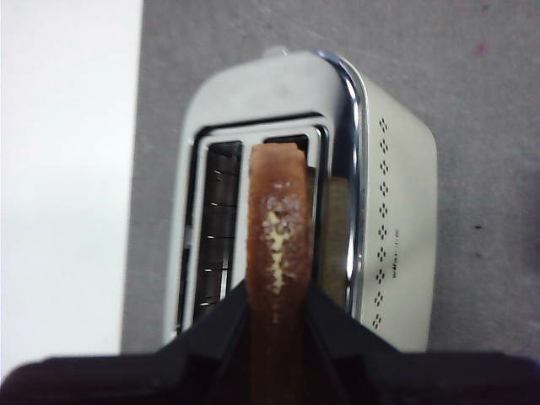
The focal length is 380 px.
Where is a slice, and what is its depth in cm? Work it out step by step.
Pixel: (279, 253)
Edge pixels: (247, 273), (310, 275)
Size in the image = sqrt((310 - 247)**2 + (275 - 273)**2) = 63 px
Real size ~ 1.7 cm
Distance = focal length * real size / size in the image = 380 * 1.7 / 63 = 10.3 cm
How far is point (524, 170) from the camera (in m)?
0.319
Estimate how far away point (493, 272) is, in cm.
32.8
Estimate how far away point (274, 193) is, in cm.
9.9
